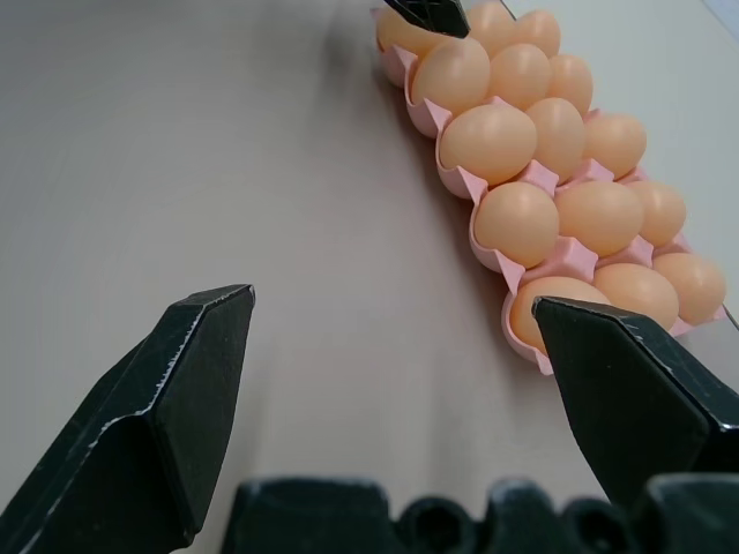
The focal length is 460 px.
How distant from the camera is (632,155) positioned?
26.4 cm

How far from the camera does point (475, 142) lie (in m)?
0.220

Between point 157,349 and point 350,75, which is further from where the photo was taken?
point 350,75

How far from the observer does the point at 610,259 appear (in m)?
0.231

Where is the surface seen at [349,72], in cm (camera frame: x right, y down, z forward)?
(-0.9, -12.6, 28.1)

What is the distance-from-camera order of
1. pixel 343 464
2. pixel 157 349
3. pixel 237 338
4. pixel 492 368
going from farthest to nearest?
pixel 492 368 > pixel 343 464 > pixel 237 338 > pixel 157 349

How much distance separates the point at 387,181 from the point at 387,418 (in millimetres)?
127

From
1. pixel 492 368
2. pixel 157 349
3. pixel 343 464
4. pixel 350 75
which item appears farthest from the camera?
pixel 350 75

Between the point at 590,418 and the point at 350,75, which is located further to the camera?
the point at 350,75

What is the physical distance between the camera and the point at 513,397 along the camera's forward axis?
202mm

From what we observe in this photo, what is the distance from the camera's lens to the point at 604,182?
231mm

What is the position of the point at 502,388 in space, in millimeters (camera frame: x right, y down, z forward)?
(62, 50, 202)

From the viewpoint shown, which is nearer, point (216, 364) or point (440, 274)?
point (216, 364)

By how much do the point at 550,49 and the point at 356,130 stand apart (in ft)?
0.487

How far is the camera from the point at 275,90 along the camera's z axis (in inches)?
9.85

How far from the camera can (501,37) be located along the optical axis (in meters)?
0.281

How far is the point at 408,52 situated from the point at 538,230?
127 millimetres

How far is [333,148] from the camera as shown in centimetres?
24.4

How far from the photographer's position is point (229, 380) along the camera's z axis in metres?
0.086

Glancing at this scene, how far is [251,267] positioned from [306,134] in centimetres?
9.0

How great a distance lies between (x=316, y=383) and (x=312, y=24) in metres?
0.235

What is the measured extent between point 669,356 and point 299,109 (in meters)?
0.226

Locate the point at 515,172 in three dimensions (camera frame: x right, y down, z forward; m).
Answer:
(0.075, -0.051, 0.226)
